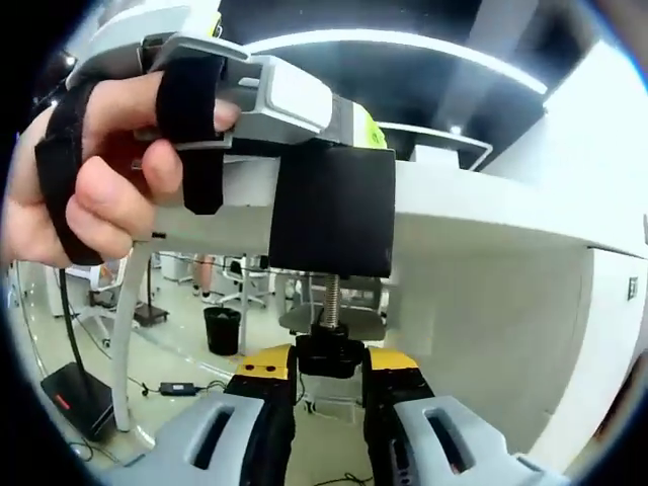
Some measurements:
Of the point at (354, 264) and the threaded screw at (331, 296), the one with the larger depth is the threaded screw at (331, 296).
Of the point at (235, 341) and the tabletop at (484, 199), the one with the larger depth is the point at (235, 341).
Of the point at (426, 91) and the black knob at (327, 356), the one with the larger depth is the point at (426, 91).
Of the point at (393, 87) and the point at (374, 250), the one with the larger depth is the point at (393, 87).
